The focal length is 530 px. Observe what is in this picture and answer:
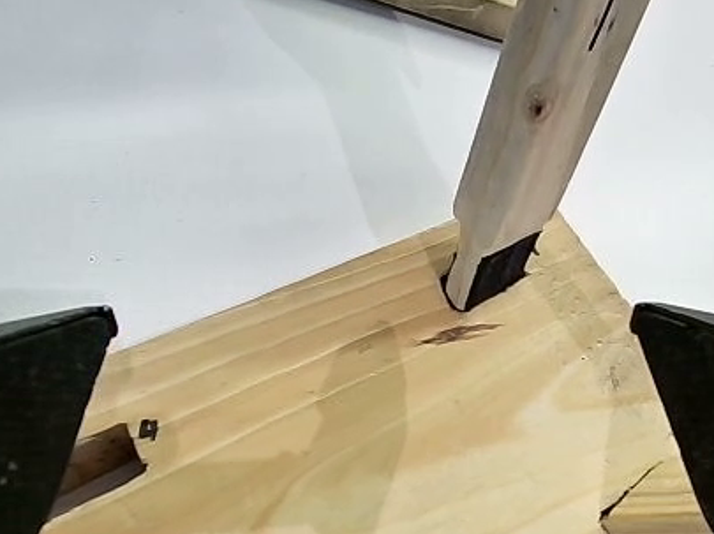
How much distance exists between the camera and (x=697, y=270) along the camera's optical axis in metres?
0.262

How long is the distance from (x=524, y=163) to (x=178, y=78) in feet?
0.490

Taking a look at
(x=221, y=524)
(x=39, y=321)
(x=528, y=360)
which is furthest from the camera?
(x=528, y=360)

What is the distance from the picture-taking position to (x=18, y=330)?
0.074 m

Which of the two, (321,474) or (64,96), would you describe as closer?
(321,474)

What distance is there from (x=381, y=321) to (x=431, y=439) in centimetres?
3.8

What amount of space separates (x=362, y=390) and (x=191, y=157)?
113 millimetres

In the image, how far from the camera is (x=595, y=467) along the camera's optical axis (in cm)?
16.4

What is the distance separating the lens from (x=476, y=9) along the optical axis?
28.3cm

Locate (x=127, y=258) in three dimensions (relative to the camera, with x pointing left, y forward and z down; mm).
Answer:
(76, 180, -3)

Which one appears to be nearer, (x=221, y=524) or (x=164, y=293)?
(x=221, y=524)

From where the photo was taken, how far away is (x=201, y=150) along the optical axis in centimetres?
21.0

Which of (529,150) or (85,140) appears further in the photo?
(85,140)

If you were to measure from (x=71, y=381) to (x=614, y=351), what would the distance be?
172 millimetres

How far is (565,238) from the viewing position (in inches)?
8.22

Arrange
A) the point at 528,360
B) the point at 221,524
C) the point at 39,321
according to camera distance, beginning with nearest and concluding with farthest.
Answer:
the point at 39,321
the point at 221,524
the point at 528,360

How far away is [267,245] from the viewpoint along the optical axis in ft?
0.649

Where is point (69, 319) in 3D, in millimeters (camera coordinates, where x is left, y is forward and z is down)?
(45, 85, 8)

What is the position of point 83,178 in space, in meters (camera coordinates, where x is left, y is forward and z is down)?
(0.095, 0.190, -0.031)

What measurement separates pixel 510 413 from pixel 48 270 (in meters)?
0.152

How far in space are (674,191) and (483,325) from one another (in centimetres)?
17.8

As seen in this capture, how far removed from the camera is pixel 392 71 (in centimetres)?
26.3

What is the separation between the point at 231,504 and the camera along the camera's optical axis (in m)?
0.133
